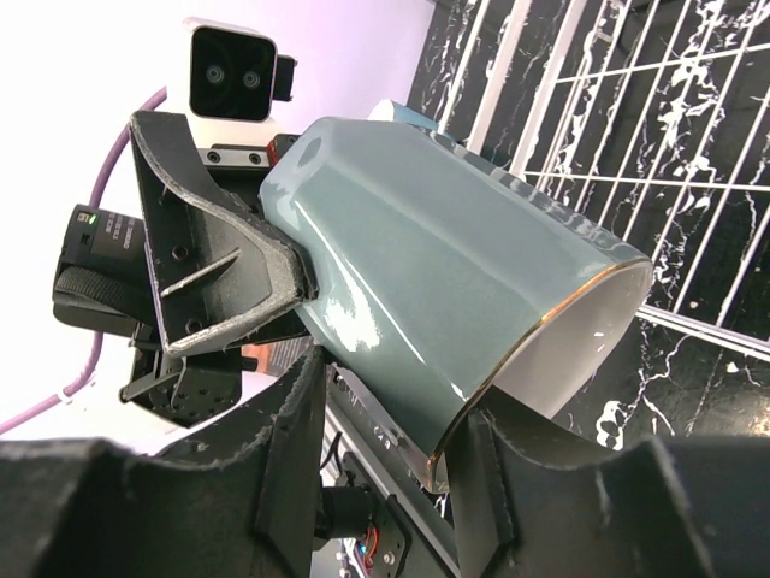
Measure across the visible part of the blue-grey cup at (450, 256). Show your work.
Actual span ≈ 11.8 cm
Opposite edges: (349, 120), (561, 406)
Span in the image = √((561 − 349)² + (406 − 120)²) = 356 px
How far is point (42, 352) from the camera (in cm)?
68.1
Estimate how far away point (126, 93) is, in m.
0.647
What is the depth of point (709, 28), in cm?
35.3
